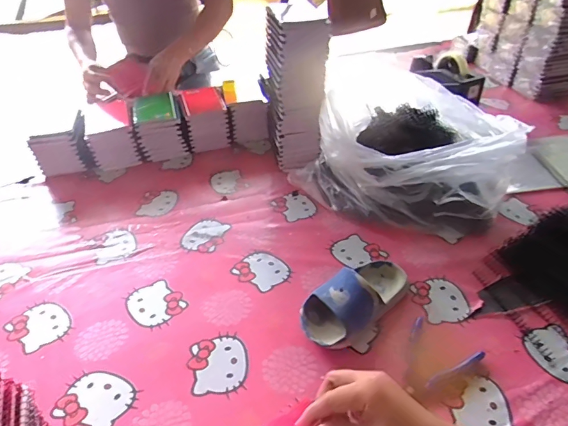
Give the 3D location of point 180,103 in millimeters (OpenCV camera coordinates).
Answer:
(-227, -240, 917)

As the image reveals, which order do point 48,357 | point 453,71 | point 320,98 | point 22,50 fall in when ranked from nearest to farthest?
point 48,357, point 320,98, point 453,71, point 22,50

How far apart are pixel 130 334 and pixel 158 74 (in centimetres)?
81.4

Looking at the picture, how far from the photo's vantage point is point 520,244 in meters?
0.633

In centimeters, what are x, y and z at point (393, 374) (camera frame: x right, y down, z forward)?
(13.4, 19.8, 51.4)

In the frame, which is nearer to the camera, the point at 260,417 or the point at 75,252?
the point at 260,417

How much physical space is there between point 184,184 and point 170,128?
133mm

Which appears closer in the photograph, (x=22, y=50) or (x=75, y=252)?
(x=75, y=252)

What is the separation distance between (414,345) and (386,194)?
0.261m

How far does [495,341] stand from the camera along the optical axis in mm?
536

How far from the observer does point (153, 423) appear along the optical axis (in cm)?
47.6

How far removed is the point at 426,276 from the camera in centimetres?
63.8

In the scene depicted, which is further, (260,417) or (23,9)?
(23,9)

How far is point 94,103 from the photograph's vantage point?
1.101m

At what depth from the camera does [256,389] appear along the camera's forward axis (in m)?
0.504

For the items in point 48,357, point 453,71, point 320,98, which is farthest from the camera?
point 453,71

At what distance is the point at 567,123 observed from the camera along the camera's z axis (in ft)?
3.199

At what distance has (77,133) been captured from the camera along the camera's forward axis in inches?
33.17

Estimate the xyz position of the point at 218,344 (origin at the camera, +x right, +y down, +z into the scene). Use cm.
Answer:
(-8.6, 17.3, 55.4)

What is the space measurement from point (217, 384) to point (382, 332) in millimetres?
223

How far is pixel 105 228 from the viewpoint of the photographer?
2.438 feet

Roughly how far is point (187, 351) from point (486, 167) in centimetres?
56.9

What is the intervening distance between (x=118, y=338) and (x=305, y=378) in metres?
0.258
